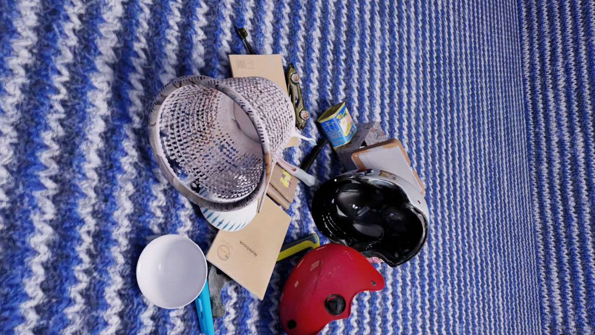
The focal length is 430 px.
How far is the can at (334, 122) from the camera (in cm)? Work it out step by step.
Endpoints: (329, 107), (348, 142)
True span ≈ 10.3 cm
Span in the image = sqrt((348 - 329)^2 + (142 - 107)^2) = 40 px
Distance = focal length * true span / span in the image = 430 * 10.3 / 40 = 110.7 cm
